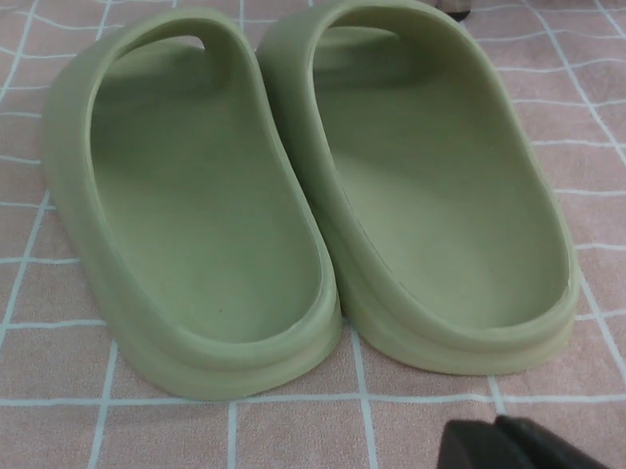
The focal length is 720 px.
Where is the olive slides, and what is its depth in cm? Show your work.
Location: (300, 199)
Edge pixels: (61, 218), (539, 171)
Apparent span = √((539 − 61)² + (218 − 171)²) = 480 px
Actual span ≈ 20.1 cm
Depth = focal length × actual span / apparent span = 720 × 20.1 / 480 = 30.2 cm
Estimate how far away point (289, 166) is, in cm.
30.2
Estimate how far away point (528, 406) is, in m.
0.258
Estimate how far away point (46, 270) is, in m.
0.326
